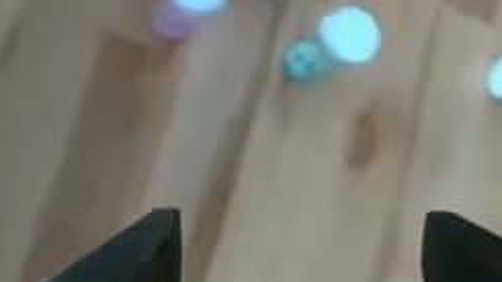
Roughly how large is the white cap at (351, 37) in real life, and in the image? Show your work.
Real span: about 2.7 cm
Edge pixels: (338, 11), (364, 63)
Span in pixels = sqrt((364 - 338)^2 + (63 - 11)^2) = 58 px
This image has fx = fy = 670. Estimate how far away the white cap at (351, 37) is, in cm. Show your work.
Depth = focal length * real span / span in pixels = 670 * 2.7 / 58 = 31.2 cm
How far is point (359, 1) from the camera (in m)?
0.386
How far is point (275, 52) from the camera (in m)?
0.364
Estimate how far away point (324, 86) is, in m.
0.371
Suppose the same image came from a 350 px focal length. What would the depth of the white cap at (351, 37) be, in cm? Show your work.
Depth = focal length * real span / span in pixels = 350 * 2.7 / 58 = 16.3 cm
